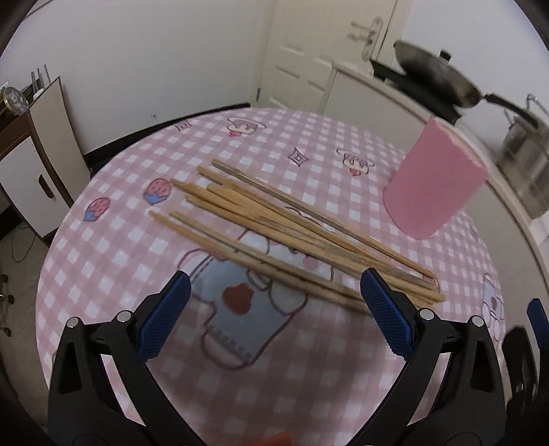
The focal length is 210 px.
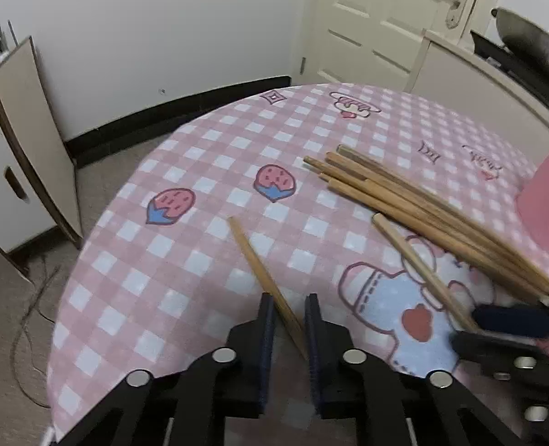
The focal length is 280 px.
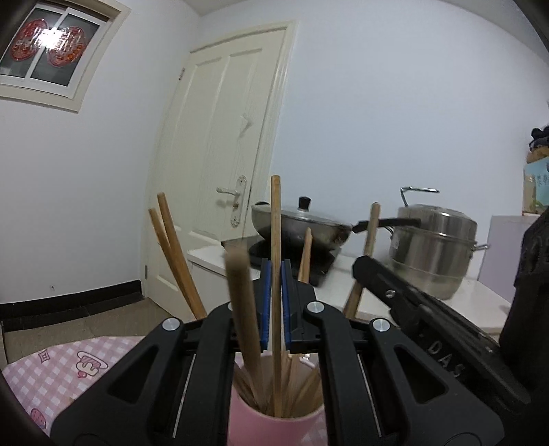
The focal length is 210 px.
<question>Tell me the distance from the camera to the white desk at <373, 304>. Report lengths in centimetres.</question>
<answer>It's 38.5 centimetres away.</answer>
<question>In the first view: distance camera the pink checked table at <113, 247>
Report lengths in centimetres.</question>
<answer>12.8 centimetres or so.</answer>
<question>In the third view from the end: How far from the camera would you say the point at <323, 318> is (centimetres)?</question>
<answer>It's 12.9 centimetres away.</answer>
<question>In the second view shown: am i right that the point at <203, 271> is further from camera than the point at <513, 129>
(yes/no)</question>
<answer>No</answer>
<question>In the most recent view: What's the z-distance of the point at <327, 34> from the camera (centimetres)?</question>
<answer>It's 84.4 centimetres away.</answer>
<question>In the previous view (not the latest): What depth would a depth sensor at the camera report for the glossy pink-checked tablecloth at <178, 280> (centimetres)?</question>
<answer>13.0 centimetres, roughly.</answer>
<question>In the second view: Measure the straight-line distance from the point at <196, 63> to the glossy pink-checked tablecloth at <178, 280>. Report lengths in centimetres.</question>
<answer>roughly 141.8 centimetres</answer>
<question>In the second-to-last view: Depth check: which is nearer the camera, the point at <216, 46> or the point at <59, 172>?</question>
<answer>the point at <59, 172></answer>
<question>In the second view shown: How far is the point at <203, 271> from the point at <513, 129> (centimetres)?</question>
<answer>approx 54.7 centimetres</answer>
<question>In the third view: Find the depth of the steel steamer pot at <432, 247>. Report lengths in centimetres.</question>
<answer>Looks like 41.9 centimetres.</answer>
